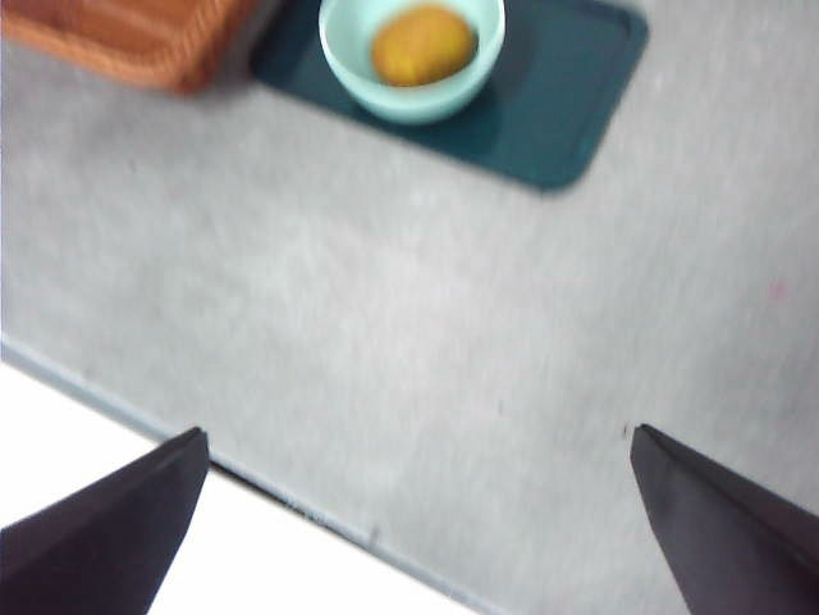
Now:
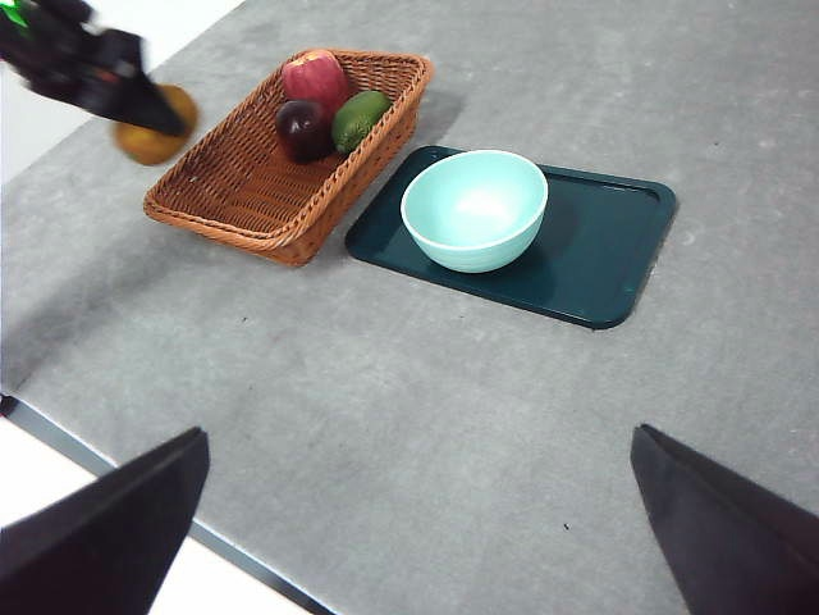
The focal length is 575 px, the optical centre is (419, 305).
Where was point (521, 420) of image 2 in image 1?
[460, 298]
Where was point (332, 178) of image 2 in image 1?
out of view
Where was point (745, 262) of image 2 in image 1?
[712, 114]
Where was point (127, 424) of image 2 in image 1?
[12, 296]
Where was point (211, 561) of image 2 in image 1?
[137, 447]
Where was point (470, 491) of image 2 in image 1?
[406, 373]
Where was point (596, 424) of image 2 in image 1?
[537, 303]
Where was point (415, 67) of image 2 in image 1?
out of view
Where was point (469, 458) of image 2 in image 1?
[405, 338]
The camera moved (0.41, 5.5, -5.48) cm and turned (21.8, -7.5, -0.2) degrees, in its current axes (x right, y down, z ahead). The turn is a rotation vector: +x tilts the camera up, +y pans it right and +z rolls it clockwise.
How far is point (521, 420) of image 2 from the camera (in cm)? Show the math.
In image 1: (460, 298)
Lens distortion: small
With the camera's turn undone = (460, 298) rotated by (-21.8, 7.5, 0.2) degrees = (543, 530)
Disparity in y = 530 - 420 = 110 px
Pixels from centre = 530 - 305 = 225 px
Depth = (focal length * move down - pixels from centre * move ahead) / disparity = (575 * 5.5 - 225 * (-5.48)) / 110 = (3162.5 - (-1233)) / 110 = 4395.5 / 110 = 40.0 cm
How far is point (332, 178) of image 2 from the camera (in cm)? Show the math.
In image 1: out of view, so can't triangulate
Depth ≈ 51.6 cm
